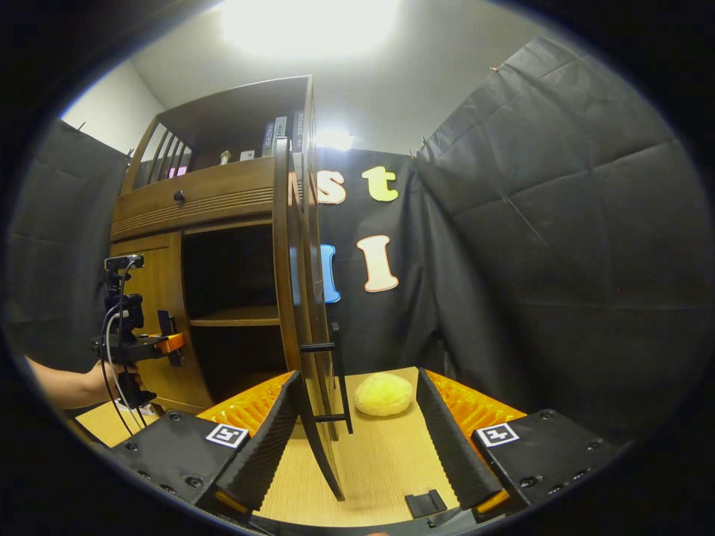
Operator: Would you say the spot at pixel <521, 380> lies more than 100 centimetres from where the camera is?
Robot: Nope.
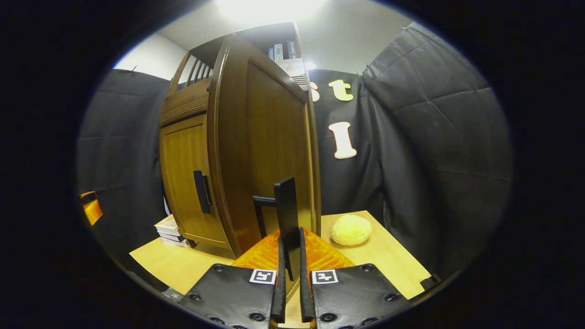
Operator: Would you say the spot at pixel <316, 253> lies more than 4 centimetres from where the camera is?
Robot: Yep.
